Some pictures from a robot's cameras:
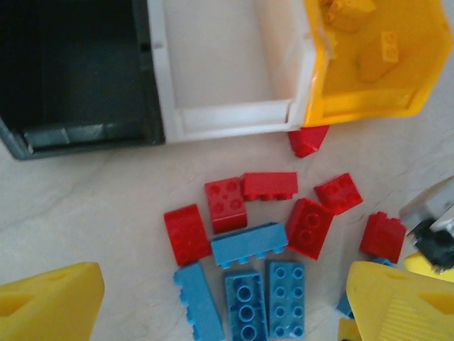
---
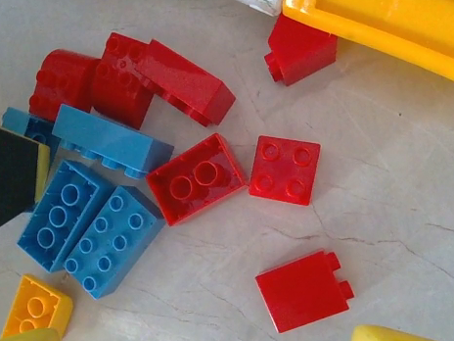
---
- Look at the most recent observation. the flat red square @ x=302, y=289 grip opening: 1.5 in
